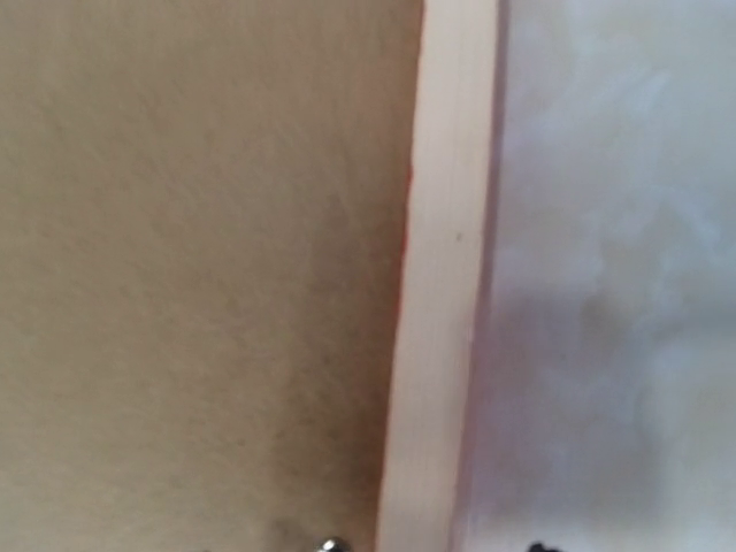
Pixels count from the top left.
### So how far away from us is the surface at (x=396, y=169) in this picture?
About 13.2 cm.

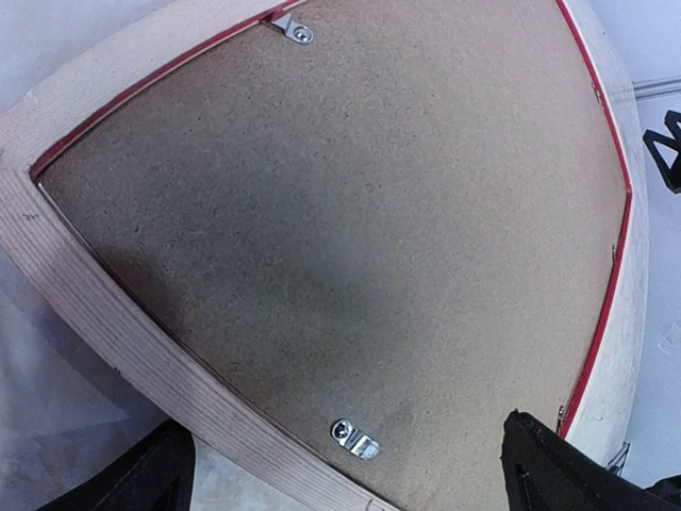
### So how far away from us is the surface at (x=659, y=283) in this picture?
About 51.7 cm.

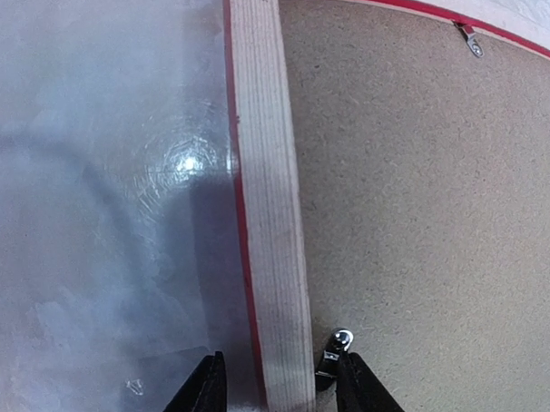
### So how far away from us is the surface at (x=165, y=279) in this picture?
About 9.4 cm.

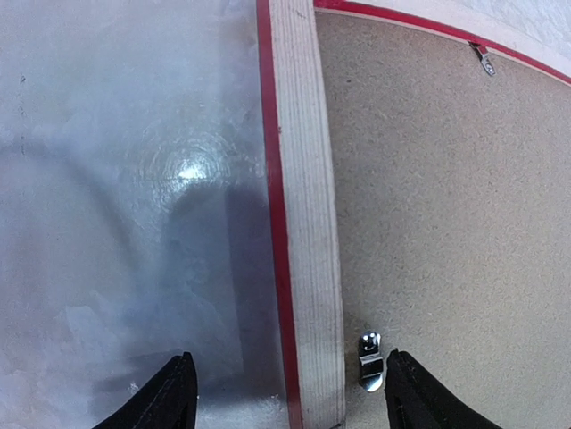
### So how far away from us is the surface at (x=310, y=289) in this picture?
About 8.4 cm.

